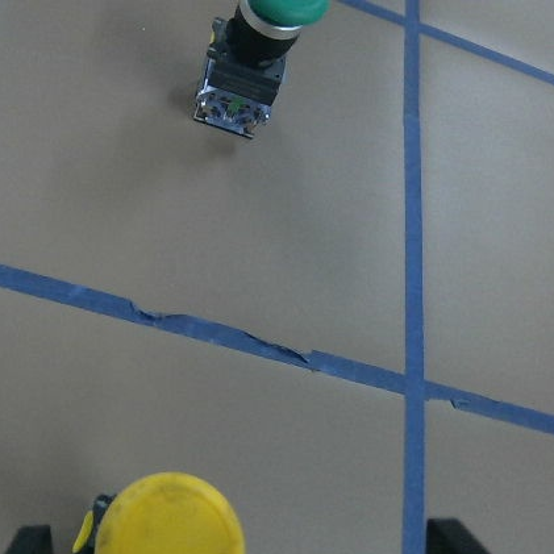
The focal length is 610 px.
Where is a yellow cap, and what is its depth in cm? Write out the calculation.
Pixel: (170, 542)
Opposite edges: (95, 552), (244, 552)
Size in the image = 244 − 95 = 149 px
Actual size ≈ 3.7 cm
Distance from the camera = focal length × actual size ÷ size in the image = 610 × 3.7 ÷ 149 = 15.1 cm
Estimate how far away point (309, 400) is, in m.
0.26
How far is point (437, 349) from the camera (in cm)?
29.0
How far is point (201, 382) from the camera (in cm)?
25.3
